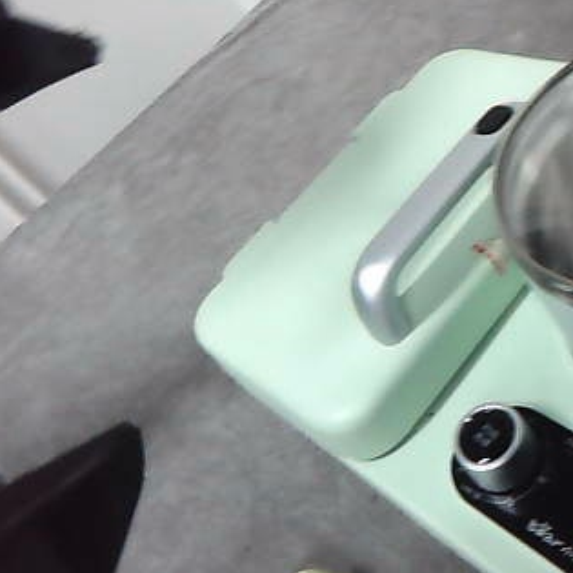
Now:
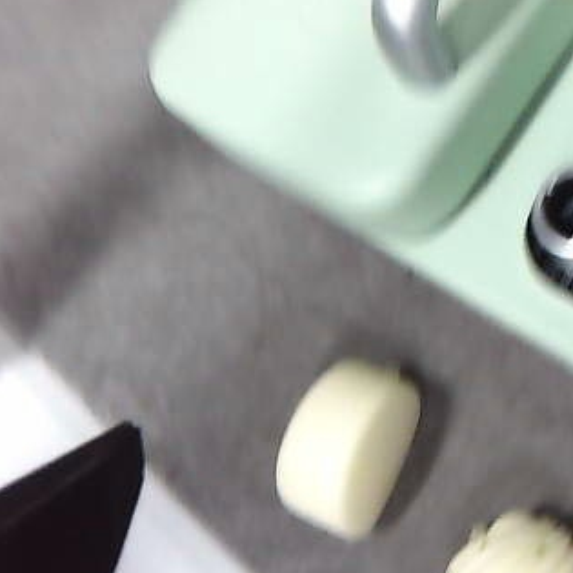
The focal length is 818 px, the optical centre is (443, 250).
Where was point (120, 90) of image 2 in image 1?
[170, 334]
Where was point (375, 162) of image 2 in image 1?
[342, 396]
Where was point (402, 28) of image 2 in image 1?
[371, 298]
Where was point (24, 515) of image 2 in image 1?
on the gripper
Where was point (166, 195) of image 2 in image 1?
[190, 422]
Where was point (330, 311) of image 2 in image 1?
[306, 526]
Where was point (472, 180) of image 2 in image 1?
[416, 415]
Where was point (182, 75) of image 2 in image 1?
[214, 325]
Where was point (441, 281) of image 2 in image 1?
[386, 494]
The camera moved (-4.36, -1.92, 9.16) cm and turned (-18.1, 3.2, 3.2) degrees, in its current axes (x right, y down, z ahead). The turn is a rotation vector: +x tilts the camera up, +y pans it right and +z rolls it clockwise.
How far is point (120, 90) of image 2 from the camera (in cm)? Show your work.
Same point in image 1: (170, 334)
Lens distortion: small
Corrected for the turn = (170, 334) rotated by (18.1, -3.2, -3.2) degrees = (111, 89)
Disparity in x = 111 − 120 = -9 px, too small to triangulate
Depth ≈ 50.1 cm
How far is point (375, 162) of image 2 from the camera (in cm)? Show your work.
Same point in image 1: (342, 396)
Lens distortion: small
Corrected for the turn = (342, 396) rotated by (18.1, -3.2, -3.2) degrees = (297, 142)
Disparity in x = 297 − 375 = -78 px
Pixels from centre = 297 − 443 = -146 px
Depth = (focal length × move right − pixels from centre × move ahead) / disparity = (818 × (-4.36) − (-146) × 9.16) / (-78) = (-3566.48 − (-1337.36)) / (-78) = -2229.12 / (-78) = 28.6 cm
